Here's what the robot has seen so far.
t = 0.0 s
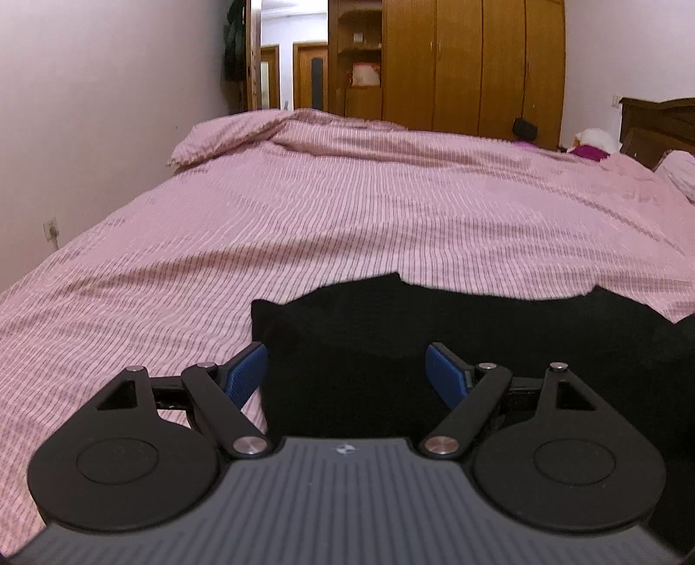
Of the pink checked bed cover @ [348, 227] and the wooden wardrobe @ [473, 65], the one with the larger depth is the wooden wardrobe.
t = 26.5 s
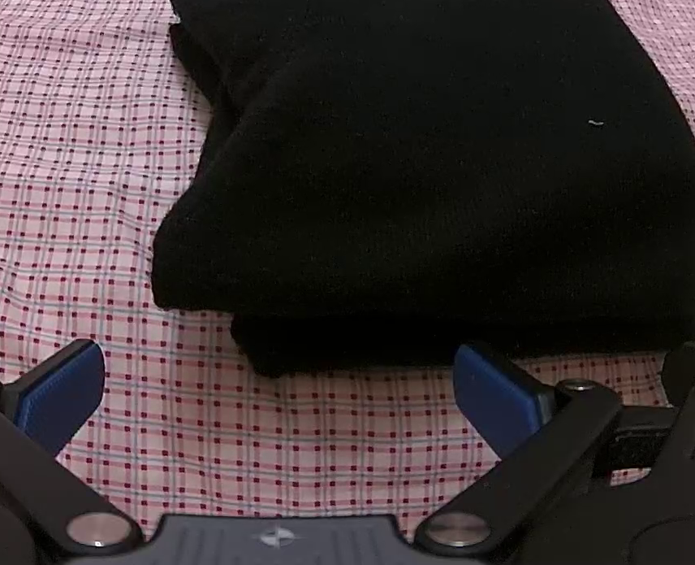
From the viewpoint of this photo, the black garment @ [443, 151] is 0.6 feet away.
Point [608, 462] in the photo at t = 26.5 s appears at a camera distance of 0.3 feet.
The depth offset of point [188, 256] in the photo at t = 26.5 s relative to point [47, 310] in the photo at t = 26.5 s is -0.1 feet.
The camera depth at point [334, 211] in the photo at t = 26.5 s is 0.6 feet.
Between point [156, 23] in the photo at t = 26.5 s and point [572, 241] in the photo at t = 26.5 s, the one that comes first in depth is point [572, 241] in the photo at t = 26.5 s.
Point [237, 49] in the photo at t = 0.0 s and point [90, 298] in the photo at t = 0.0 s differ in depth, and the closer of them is point [90, 298] in the photo at t = 0.0 s.
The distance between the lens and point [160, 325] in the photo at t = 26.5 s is 0.7 feet.
